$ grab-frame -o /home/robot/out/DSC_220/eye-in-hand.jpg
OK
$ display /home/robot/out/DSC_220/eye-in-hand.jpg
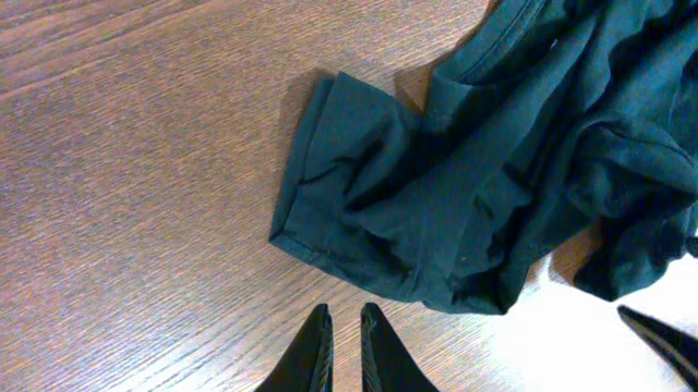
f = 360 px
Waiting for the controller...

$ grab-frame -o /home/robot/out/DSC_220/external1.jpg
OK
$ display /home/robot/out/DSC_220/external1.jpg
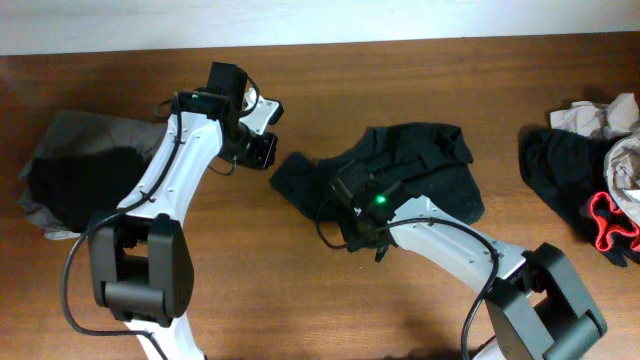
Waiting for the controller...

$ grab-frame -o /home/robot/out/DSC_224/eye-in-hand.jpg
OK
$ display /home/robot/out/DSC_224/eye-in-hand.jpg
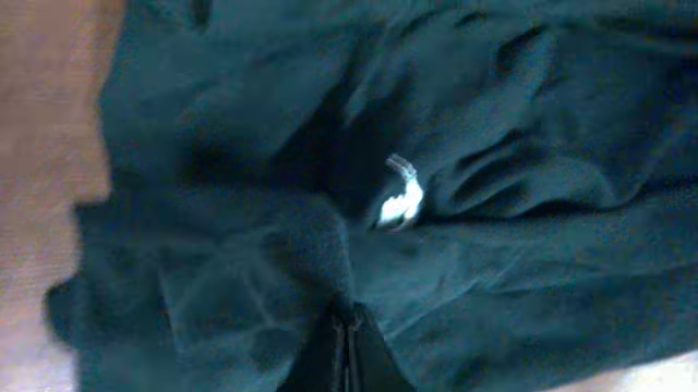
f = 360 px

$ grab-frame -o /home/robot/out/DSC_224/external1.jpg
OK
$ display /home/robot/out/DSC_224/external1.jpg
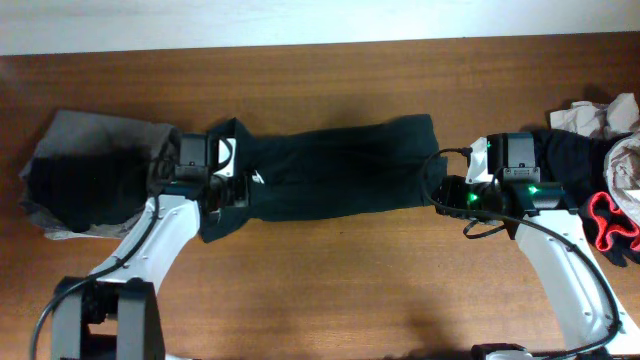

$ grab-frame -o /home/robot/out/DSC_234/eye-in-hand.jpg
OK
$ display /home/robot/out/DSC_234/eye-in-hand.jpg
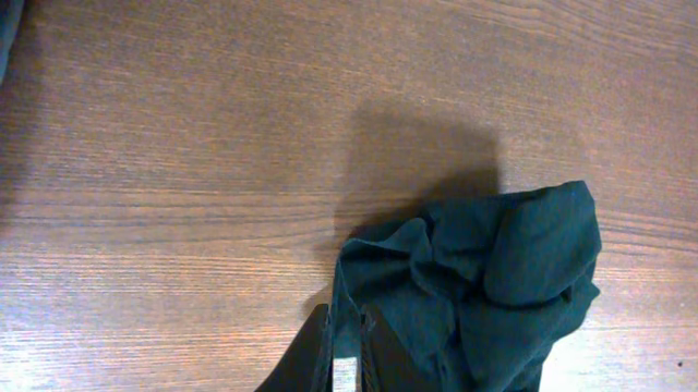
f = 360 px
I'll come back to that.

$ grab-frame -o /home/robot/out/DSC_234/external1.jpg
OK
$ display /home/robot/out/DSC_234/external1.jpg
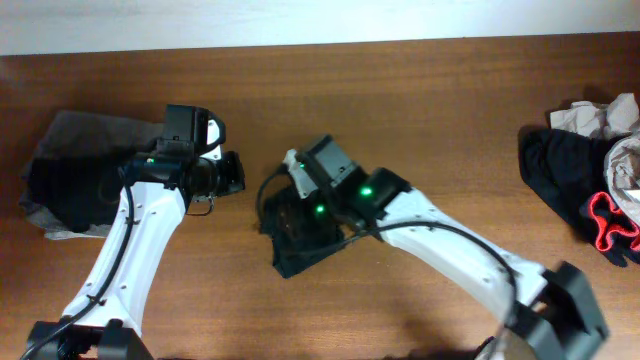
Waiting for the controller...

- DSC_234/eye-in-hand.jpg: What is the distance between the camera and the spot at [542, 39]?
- 26.8 centimetres
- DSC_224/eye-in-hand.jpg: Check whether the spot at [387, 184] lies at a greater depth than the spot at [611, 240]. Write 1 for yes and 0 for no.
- 0
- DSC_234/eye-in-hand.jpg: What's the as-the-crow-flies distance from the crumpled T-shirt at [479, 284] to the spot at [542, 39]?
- 19.1 centimetres
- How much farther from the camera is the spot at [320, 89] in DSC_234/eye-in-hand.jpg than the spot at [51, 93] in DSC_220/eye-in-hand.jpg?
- 7.4 centimetres
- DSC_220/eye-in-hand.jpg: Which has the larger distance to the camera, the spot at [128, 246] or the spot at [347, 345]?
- the spot at [347, 345]
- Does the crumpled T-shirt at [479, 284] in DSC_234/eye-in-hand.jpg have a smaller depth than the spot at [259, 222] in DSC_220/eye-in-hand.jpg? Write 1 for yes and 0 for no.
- 0
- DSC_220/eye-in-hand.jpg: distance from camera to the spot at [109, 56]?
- 15.5 centimetres
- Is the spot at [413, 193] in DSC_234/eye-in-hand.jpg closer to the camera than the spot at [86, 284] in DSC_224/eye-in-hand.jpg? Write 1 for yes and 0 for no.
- 0
